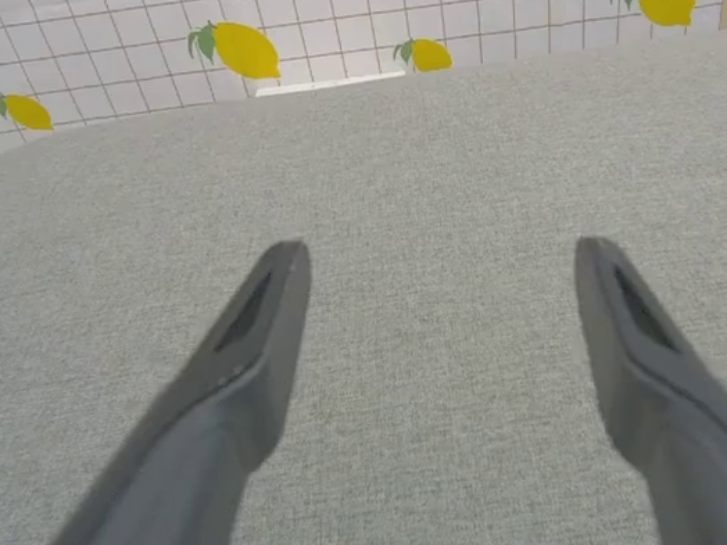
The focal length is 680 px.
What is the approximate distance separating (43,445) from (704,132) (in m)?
0.32

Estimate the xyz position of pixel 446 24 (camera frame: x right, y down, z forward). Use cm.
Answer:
(11.3, -34.3, 89.7)

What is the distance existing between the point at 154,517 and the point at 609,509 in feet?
0.53

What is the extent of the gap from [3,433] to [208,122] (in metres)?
0.23

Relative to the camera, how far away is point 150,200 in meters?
0.36

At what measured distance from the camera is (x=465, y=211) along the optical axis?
29.8 cm

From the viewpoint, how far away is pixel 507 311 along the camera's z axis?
0.818 feet

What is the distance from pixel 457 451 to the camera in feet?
0.70

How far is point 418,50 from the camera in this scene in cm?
91.8

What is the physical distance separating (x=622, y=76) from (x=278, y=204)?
0.22 meters

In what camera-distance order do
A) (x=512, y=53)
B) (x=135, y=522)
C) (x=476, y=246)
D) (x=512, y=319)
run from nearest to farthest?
(x=135, y=522) → (x=512, y=319) → (x=476, y=246) → (x=512, y=53)

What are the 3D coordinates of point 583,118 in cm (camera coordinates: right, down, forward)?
(11.7, -8.2, 34.7)

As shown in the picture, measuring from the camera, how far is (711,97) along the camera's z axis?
1.118 feet

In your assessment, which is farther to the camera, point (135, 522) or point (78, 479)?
point (78, 479)

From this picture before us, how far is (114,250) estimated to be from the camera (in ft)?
1.09

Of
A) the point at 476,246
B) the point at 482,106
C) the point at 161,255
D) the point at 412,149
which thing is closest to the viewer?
the point at 476,246

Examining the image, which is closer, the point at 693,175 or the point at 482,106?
the point at 693,175

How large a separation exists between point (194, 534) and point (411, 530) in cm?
14.3

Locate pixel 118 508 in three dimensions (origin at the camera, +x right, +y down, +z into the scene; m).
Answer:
(-0.023, 0.022, 0.066)

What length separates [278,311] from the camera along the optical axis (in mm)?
92

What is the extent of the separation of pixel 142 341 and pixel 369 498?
12.1cm

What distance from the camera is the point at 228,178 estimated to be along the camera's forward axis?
363mm

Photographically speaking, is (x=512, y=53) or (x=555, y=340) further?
(x=512, y=53)
